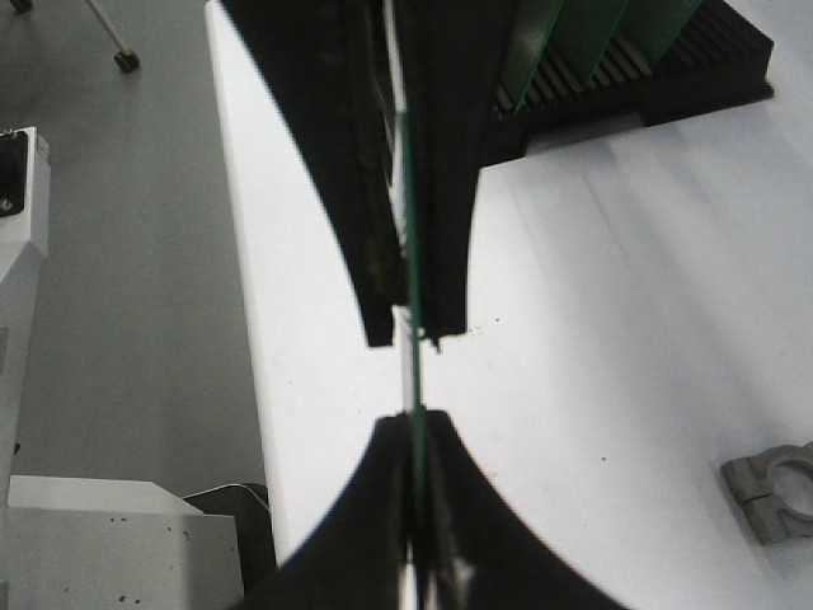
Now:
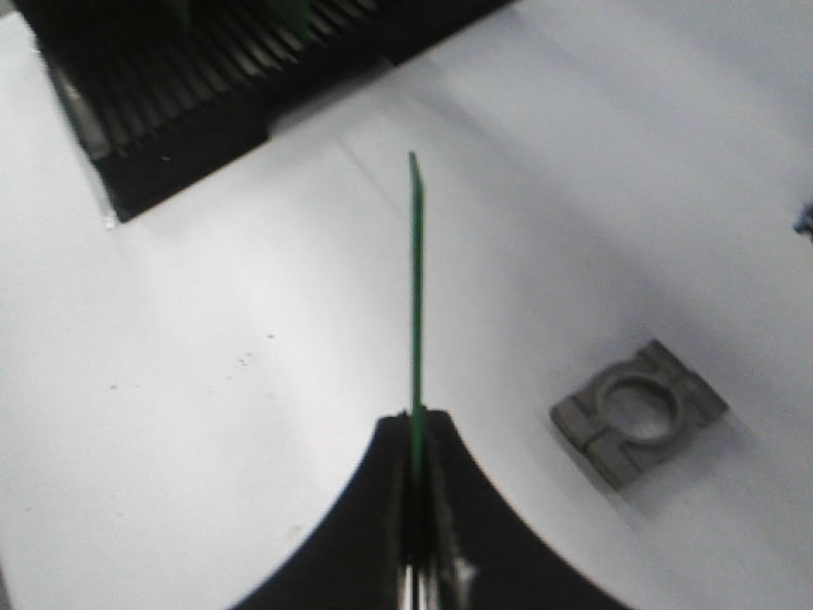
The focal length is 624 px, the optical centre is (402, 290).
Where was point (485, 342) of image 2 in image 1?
[677, 389]
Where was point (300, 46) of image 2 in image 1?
[579, 89]
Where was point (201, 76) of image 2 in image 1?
[489, 90]
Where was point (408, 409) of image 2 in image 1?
[598, 420]
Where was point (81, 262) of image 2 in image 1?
hidden
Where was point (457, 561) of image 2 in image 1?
on the gripper
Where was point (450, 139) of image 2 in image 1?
[683, 206]
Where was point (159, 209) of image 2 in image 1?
hidden
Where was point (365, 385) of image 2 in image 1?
[565, 388]
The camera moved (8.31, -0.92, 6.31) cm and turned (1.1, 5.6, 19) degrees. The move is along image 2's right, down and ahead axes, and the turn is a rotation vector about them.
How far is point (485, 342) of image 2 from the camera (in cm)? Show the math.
Match in image 1: (677, 389)
Lens distortion: small
Without the rotation = (677, 389) rotated by (-1.1, -5.6, -19) degrees = (627, 315)
Parallax in x = 627 - 485 = 142 px
Pixels from centre = 627 - 402 = 225 px
Depth = (focal length × move right - pixels from centre × move ahead) / parallax = (624 × 8.31 - 225 × 6.31) / 142 = (5185.44 - 1419.75) / 142 = 3765.69 / 142 = 26.5 cm
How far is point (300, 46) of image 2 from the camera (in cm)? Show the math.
Match in image 1: (579, 89)
Lens distortion: small
Without the rotation = (579, 89) rotated by (-1.1, -5.6, -19) degrees = (444, 70)
Parallax in x = 444 - 300 = 144 px
Pixels from centre = 444 - 402 = 42 px
Depth = (focal length × move right - pixels from centre × move ahead) / parallax = (624 × 8.31 - 42 × 6.31) / 144 = (5185.44 - 265.02) / 144 = 4920.42 / 144 = 34.2 cm
